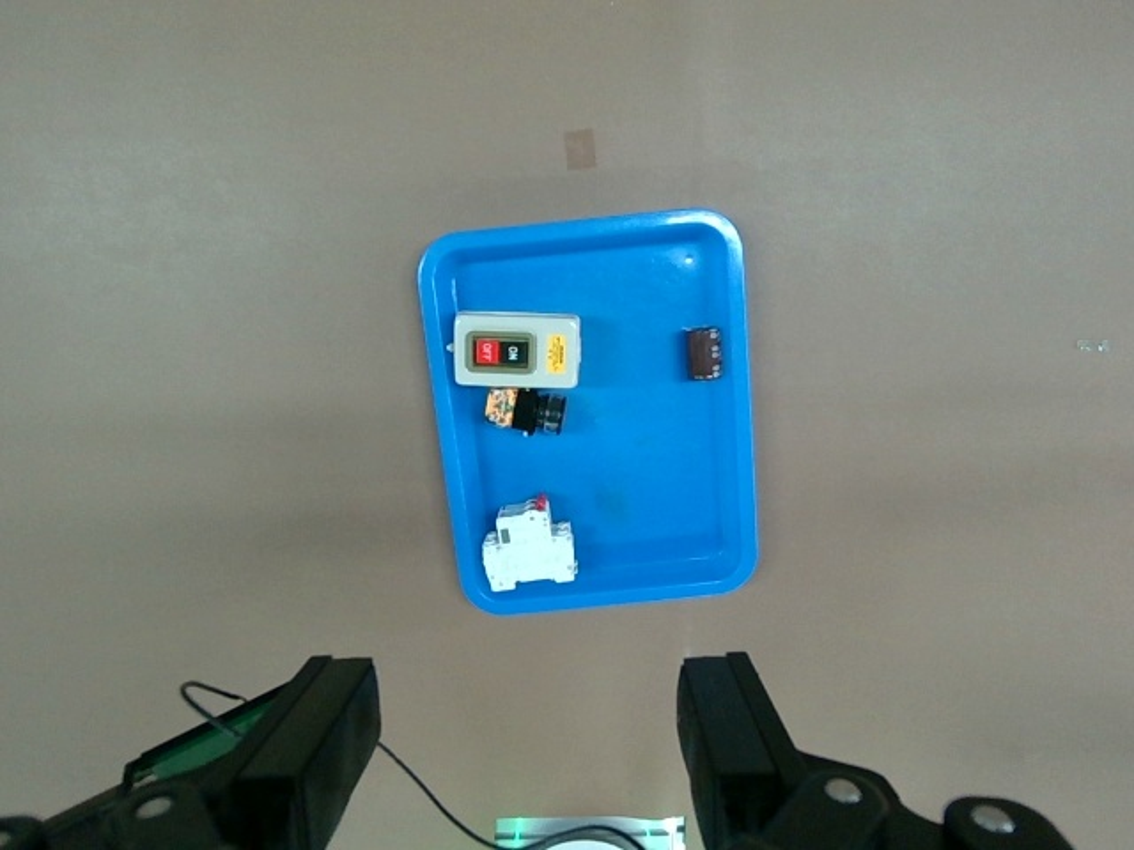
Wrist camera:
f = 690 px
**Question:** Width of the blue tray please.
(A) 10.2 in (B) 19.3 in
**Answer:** A

